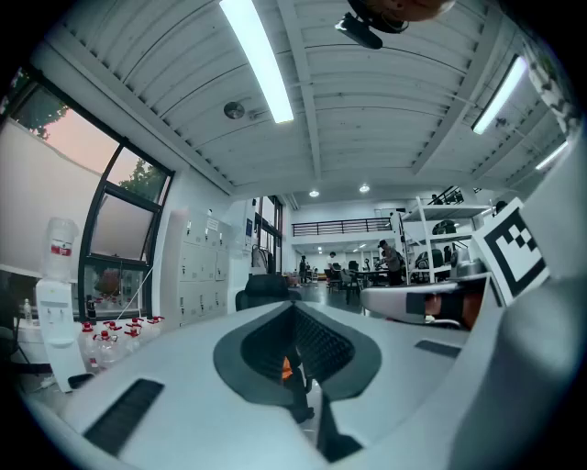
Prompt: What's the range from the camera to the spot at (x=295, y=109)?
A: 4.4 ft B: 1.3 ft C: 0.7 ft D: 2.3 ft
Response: A: 4.4 ft

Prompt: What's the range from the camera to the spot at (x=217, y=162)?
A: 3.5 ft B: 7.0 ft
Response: B: 7.0 ft

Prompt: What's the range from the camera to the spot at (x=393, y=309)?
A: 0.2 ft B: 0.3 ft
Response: B: 0.3 ft

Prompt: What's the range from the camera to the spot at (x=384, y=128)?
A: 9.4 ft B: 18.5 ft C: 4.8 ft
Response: C: 4.8 ft

